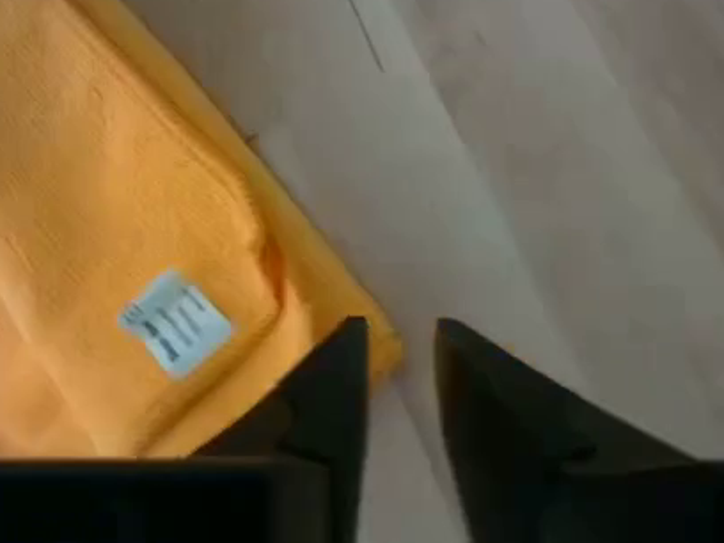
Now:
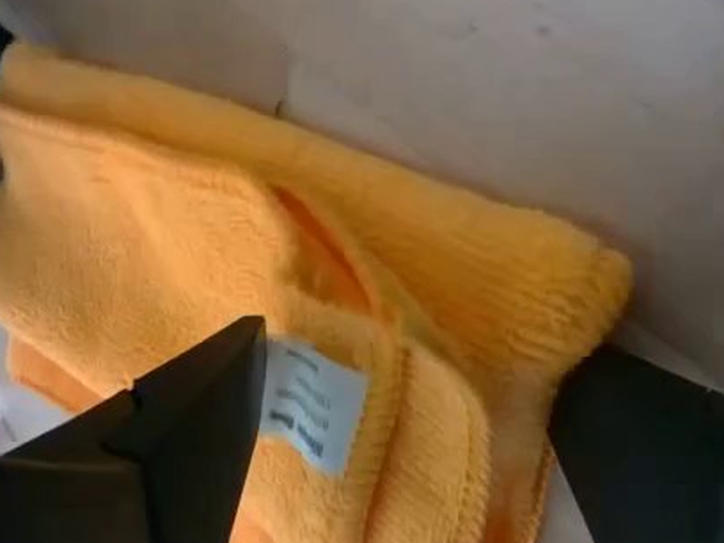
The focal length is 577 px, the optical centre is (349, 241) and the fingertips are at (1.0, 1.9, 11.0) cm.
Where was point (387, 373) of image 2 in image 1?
[252, 331]
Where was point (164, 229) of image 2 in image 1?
[128, 158]
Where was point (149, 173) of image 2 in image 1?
[153, 121]
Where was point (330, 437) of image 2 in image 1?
[188, 353]
